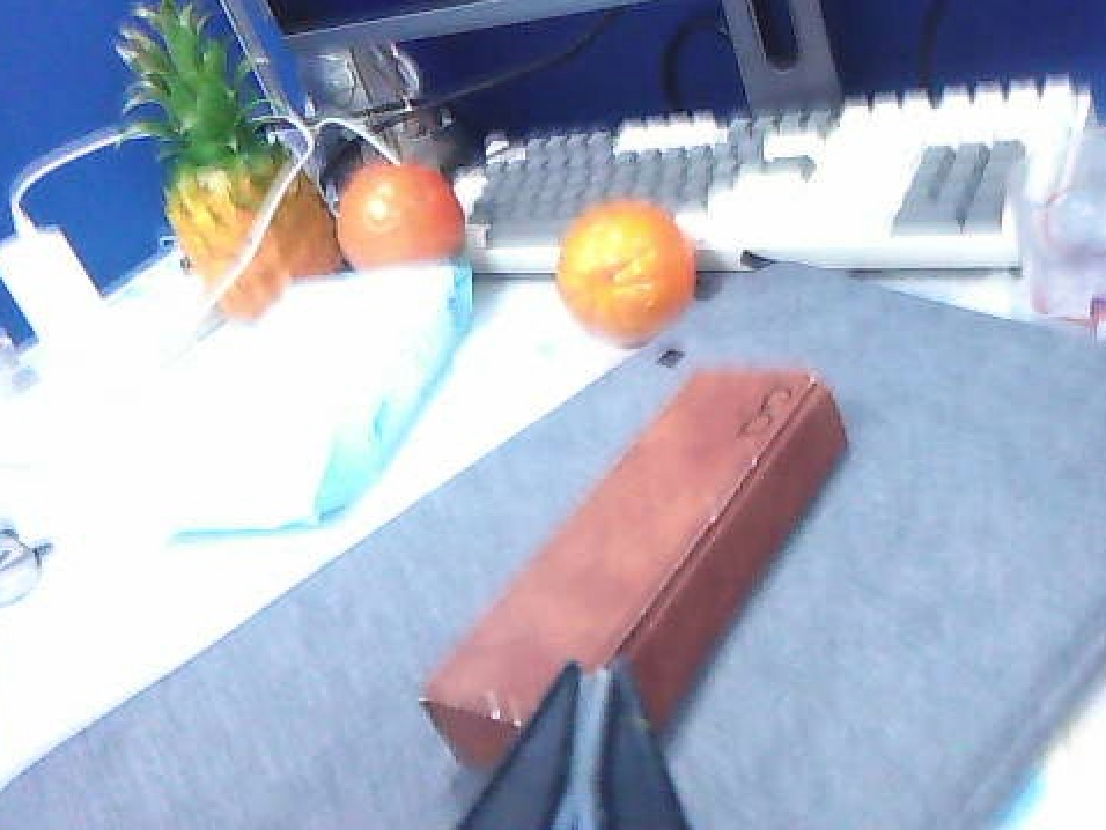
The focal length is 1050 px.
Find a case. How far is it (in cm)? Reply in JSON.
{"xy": [653, 553], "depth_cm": 32.6}
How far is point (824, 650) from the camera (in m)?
0.31
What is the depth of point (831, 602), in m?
0.33
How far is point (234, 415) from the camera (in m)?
0.55
